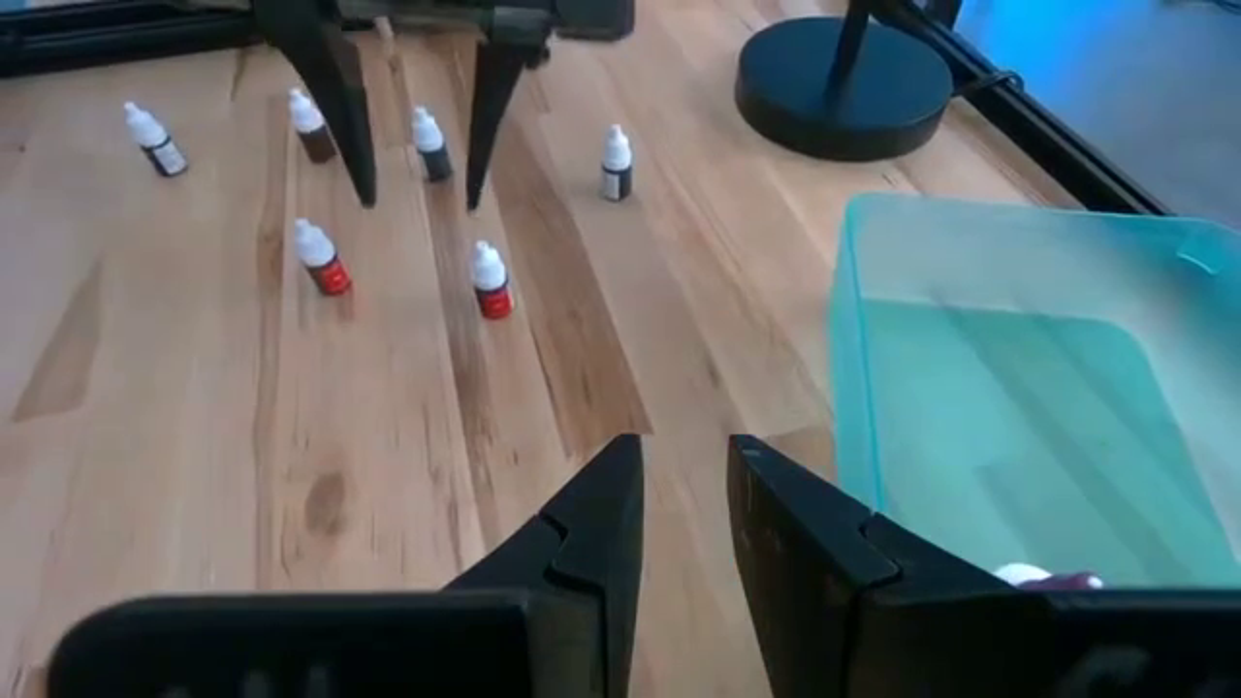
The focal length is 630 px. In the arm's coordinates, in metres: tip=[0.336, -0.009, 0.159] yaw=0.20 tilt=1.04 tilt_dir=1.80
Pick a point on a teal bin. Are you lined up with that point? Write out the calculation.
Teal bin: pixel (1036, 322)
Where the gripper would land if lowered straight down: (680, 680)
Offset right in the picture ≈ 0.205 m
Offset up in the picture ≈ 0.177 m
Picture right, in the arm's axes = (cos(yaw), sin(yaw)) = (cos(0.20), sin(0.20)) = (0.980, 0.199)
Picture up, in the arm's axes = (-sin(yaw), cos(yaw)) = (-0.199, 0.980)
Move = offset right · picture right + offset up · picture up = 0.205 · (0.980, 0.199) + 0.177 · (-0.199, 0.980) = (0.166, 0.214) m
Goal = tip + move = (0.336, -0.009) + (0.166, 0.214) = (0.502, 0.205) m
Length of the move = √(0.166² + 0.214²) = 0.271 m
Lined up (within 0.02 m)? 0.271 ≥ 0.02, so no
